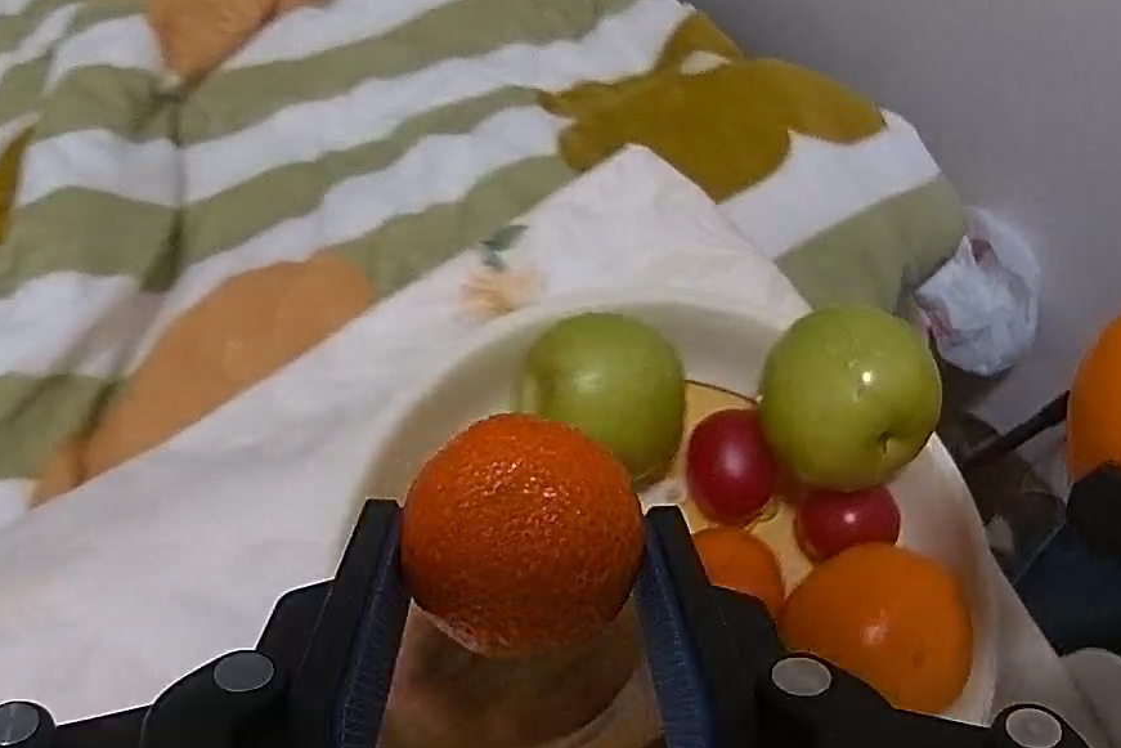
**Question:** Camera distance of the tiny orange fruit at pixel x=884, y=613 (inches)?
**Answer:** approx. 7.1 inches

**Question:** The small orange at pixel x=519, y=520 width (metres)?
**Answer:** approx. 0.033 metres

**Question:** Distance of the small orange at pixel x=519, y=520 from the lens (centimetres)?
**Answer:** approx. 10.2 centimetres

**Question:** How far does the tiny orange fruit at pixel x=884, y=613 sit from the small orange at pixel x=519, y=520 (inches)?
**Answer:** approx. 5.2 inches

